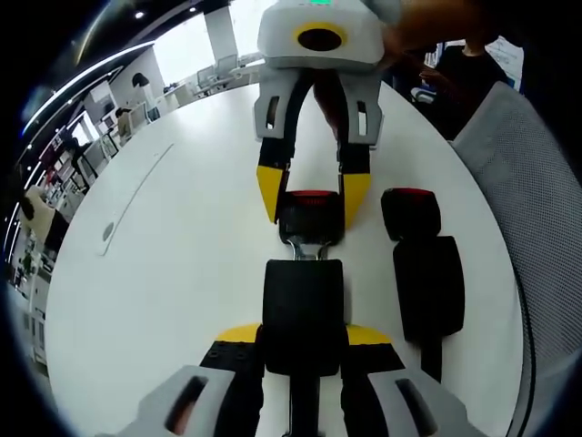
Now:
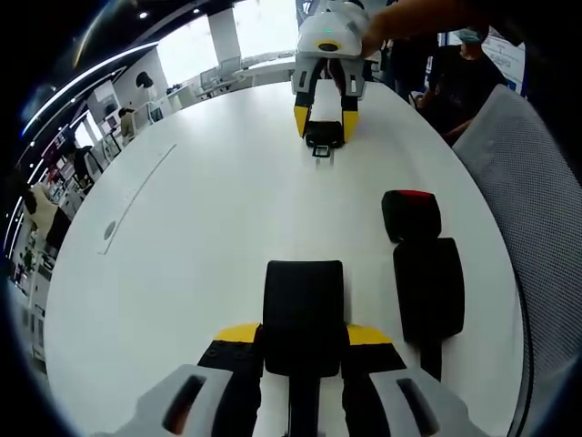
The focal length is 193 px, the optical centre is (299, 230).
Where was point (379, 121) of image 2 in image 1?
hidden
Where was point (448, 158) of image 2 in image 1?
[447, 156]
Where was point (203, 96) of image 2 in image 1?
[200, 95]
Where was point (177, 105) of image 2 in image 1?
[174, 103]
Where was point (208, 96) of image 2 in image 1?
[205, 94]
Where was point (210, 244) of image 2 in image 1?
[209, 245]
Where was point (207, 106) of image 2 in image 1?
[204, 105]
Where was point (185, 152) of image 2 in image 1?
[182, 152]
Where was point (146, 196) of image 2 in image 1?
[144, 197]
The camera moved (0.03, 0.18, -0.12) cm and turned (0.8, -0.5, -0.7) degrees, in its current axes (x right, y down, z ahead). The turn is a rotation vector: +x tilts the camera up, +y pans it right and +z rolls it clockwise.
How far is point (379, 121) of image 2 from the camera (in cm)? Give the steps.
Same point in image 1: hidden, so can't triangulate
Depth ≈ 29.8 cm
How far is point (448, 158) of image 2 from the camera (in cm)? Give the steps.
Same point in image 1: (447, 156)
Lens distortion: too large to triangulate
Depth ≈ 22.7 cm
